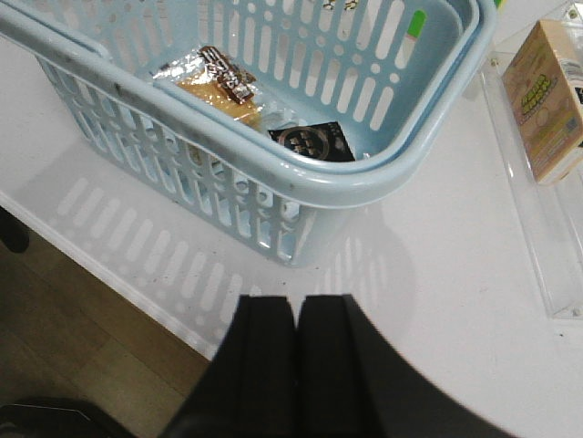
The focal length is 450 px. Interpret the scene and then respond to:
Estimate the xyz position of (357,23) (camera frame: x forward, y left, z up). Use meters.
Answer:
(0.378, -0.058, 0.155)

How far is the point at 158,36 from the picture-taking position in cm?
45.8

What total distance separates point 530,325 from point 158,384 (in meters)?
0.92

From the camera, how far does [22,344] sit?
1094 mm

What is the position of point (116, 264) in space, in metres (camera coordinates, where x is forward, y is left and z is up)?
(0.382, 0.146, -0.047)

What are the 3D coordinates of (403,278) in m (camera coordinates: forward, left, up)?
(0.402, -0.102, -0.063)

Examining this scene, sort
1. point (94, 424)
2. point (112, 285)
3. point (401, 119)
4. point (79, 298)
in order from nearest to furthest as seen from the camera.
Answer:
1. point (112, 285)
2. point (401, 119)
3. point (94, 424)
4. point (79, 298)

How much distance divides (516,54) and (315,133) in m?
0.27

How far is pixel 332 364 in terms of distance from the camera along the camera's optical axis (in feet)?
0.28

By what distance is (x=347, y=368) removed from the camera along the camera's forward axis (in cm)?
8.5

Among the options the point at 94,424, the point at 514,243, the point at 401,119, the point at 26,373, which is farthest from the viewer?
the point at 26,373

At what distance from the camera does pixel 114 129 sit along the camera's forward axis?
348 millimetres

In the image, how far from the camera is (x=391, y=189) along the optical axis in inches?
9.15

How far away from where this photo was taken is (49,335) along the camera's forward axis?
3.645 feet

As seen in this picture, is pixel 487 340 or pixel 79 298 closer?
pixel 487 340

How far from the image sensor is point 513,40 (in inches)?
20.20

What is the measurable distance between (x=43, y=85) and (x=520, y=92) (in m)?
0.51

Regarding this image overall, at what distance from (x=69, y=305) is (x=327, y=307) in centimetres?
120.9

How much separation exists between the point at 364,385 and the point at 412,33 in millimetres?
350

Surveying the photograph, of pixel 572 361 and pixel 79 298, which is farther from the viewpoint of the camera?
pixel 79 298

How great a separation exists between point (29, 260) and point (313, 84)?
106.6 cm

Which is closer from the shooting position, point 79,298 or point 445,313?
point 445,313

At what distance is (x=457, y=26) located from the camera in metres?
0.32
